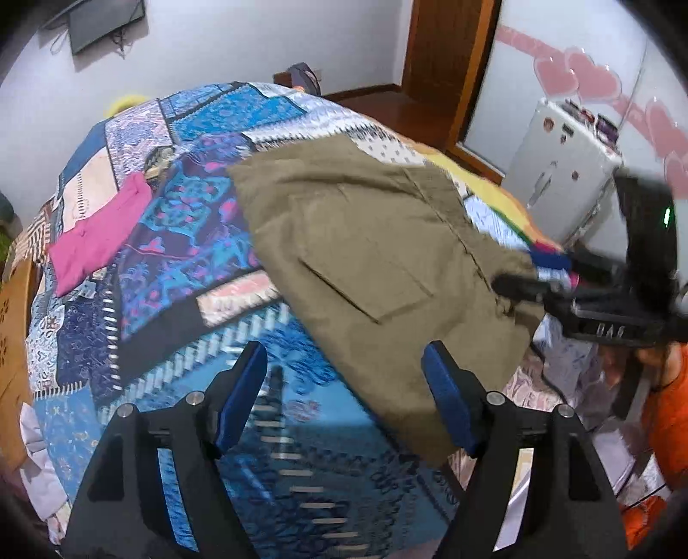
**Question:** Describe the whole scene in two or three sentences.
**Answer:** A bed with a mostly blue patchwork cover fills much of the view, with an olive-brown cloth item and a smaller pink cloth lying on it. Dark gripper jaws with blue pads reach in from the bottom, and another dark gripper is on the right near someone in orange. Behind the bed are pale walls, a brown door and a white surface decorated with pink hearts.

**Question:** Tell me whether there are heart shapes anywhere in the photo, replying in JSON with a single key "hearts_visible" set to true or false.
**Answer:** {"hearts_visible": true}

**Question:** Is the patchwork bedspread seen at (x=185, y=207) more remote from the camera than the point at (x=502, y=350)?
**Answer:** yes

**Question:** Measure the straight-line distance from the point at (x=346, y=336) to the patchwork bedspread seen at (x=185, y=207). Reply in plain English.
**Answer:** The real-world distance between the point at (x=346, y=336) and the patchwork bedspread seen at (x=185, y=207) is approximately 0.229 metres.

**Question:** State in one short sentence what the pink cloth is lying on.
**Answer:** The pink cloth is lying on the patchwork bedspread.

